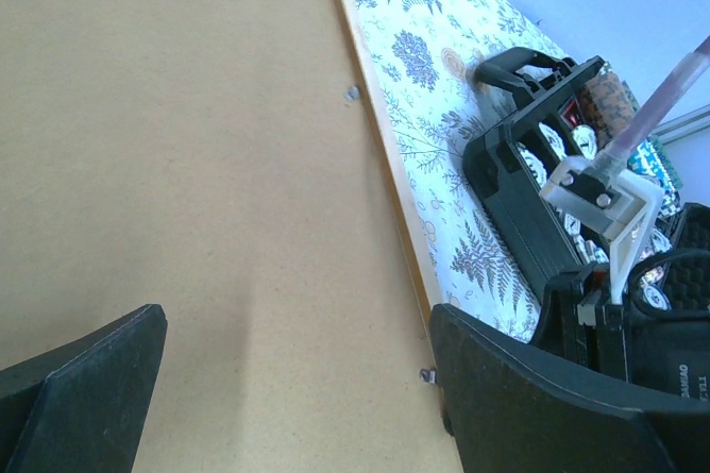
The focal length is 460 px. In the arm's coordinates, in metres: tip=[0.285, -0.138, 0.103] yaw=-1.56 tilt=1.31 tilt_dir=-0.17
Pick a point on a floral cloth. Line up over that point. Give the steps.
Floral cloth: at (434, 33)
Where the gripper would land: (193, 348)
Error right in the picture: about 0.213 m
Error up in the picture: about 0.326 m
Picture right, in the arm's axes = (cos(yaw), sin(yaw)) = (cos(-1.56), sin(-1.56)) = (0.011, -1.000)
Picture up, in the arm's axes = (-sin(yaw), cos(yaw)) = (1.000, 0.011)
Move = error right * picture right + error up * picture up = 0.213 * (0.011, -1.000) + 0.326 * (1.000, 0.011) = (0.328, -0.209) m
Target = tip + move = (0.285, -0.138) + (0.328, -0.209) = (0.613, -0.347) m
Length of the move = sqrt(0.328^2 + (-0.209)^2) = 0.389 m
Lined up before the move (within 0.02 m)? 0.389 >= 0.02, so no
